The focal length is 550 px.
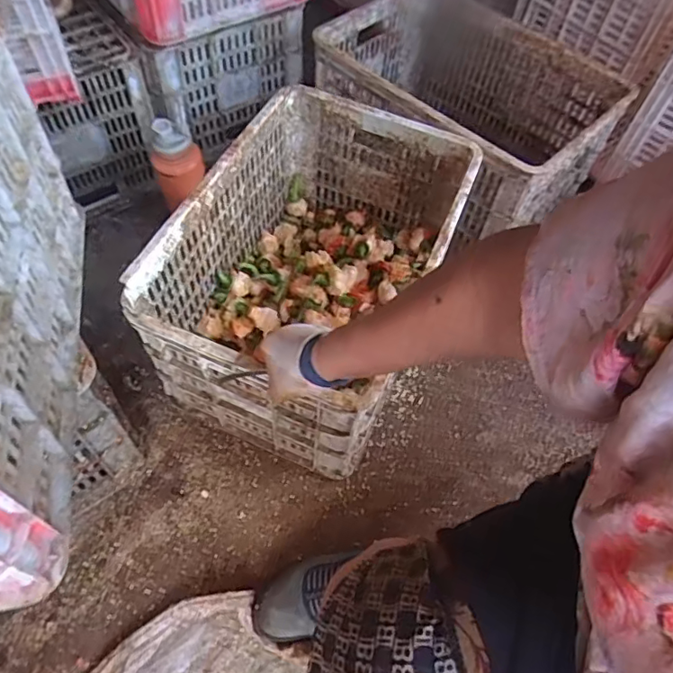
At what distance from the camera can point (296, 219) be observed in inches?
43.73

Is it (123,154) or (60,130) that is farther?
(123,154)

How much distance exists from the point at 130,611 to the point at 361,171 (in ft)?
2.618

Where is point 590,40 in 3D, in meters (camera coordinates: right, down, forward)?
(0.504, -0.587, 1.099)

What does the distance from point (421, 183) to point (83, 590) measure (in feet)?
2.723

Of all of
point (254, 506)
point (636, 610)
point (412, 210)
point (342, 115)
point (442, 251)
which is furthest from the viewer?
point (412, 210)

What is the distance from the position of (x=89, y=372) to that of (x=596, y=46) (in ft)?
3.422

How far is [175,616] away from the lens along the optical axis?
751 millimetres

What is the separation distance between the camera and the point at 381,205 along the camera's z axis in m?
1.059

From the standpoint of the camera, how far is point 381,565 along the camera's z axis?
38.5 centimetres

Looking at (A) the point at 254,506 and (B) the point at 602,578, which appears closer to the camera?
(B) the point at 602,578

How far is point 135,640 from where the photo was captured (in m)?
0.731

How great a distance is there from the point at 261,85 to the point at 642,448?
1.124 metres

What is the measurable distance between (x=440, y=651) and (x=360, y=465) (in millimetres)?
567

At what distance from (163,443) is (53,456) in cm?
35.6

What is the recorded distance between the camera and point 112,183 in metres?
1.106

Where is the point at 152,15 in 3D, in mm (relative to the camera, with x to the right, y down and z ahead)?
(-310, -540, 934)

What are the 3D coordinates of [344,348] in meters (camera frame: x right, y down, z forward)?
(0.007, 0.012, 0.527)

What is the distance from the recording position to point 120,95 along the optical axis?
38.92 inches

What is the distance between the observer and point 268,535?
0.821 m

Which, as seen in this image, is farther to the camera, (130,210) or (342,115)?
(130,210)

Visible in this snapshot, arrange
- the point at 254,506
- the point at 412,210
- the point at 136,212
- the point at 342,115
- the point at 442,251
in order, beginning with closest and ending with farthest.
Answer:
the point at 442,251 → the point at 254,506 → the point at 342,115 → the point at 412,210 → the point at 136,212

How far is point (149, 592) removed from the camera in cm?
77.6
